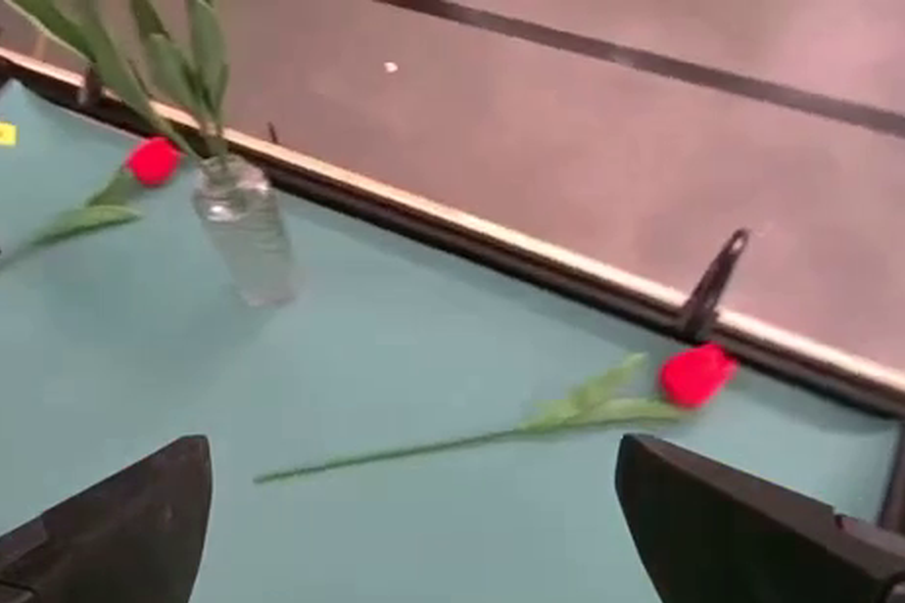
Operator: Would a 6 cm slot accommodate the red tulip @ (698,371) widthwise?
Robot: Yes
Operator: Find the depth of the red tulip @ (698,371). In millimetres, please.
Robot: 431 mm from the camera.
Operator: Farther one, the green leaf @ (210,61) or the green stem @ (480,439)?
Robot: Looks like the green stem.
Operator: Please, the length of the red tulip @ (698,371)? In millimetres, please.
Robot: It comes to about 49 mm.
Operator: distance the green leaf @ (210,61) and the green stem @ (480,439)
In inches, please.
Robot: About 11.7 in, straight-line.
